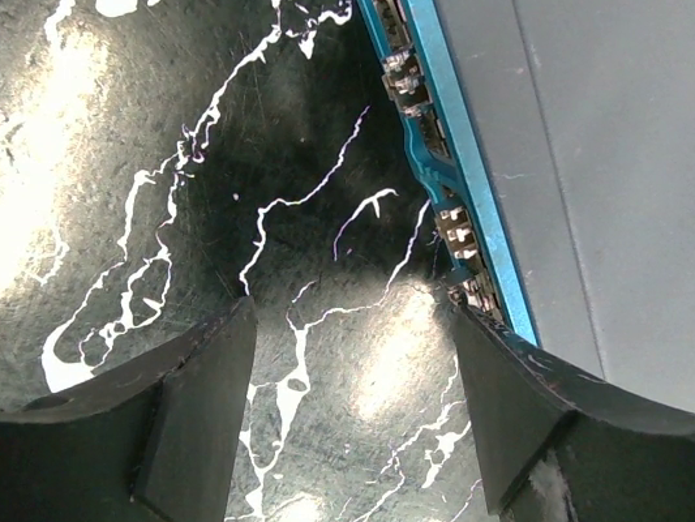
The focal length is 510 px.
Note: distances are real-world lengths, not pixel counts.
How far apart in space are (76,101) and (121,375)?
0.242 feet

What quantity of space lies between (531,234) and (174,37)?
9.9 cm

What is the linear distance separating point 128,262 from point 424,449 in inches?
4.89

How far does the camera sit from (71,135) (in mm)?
128

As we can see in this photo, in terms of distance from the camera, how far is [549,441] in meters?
0.080

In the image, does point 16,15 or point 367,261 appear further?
point 367,261

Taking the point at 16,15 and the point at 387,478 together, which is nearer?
the point at 16,15

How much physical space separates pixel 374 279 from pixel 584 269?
6.3cm

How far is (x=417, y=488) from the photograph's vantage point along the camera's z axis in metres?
0.198

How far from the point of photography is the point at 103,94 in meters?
0.126

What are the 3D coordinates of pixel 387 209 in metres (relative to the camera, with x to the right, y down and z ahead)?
(0.012, -0.016, 0.154)

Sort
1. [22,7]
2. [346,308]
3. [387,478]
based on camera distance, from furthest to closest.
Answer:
[387,478] > [346,308] > [22,7]

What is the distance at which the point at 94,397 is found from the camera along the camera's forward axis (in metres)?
0.078

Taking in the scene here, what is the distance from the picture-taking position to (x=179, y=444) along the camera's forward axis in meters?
0.088

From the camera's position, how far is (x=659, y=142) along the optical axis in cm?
11.7

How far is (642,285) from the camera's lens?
0.432ft

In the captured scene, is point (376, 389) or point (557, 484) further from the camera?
point (376, 389)

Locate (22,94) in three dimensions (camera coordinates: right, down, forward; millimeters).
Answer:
(-77, -40, 122)

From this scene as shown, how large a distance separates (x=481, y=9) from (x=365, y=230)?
7.3 centimetres

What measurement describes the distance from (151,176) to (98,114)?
0.064 feet

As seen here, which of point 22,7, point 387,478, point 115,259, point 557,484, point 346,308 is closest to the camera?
point 557,484

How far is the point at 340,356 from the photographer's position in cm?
16.9

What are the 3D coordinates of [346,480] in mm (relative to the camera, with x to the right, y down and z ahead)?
(0, 81, 188)
